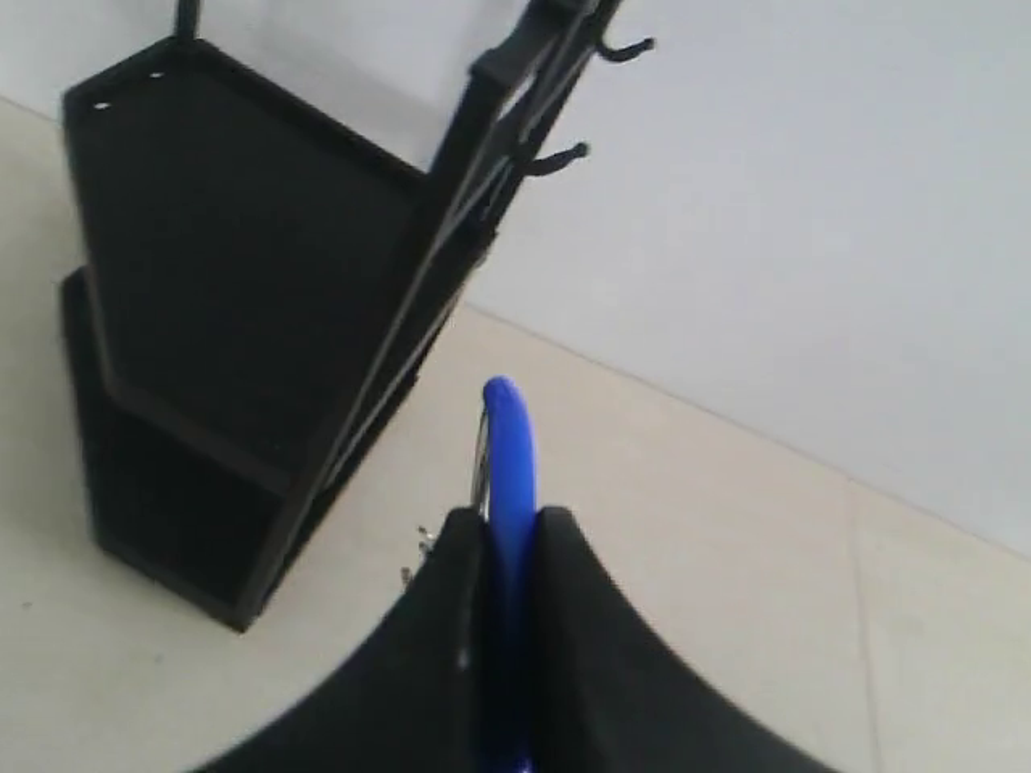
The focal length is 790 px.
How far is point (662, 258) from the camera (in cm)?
63.7
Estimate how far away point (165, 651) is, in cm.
45.0
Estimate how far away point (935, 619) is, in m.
0.691
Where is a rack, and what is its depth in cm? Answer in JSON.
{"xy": [244, 308], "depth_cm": 39.6}
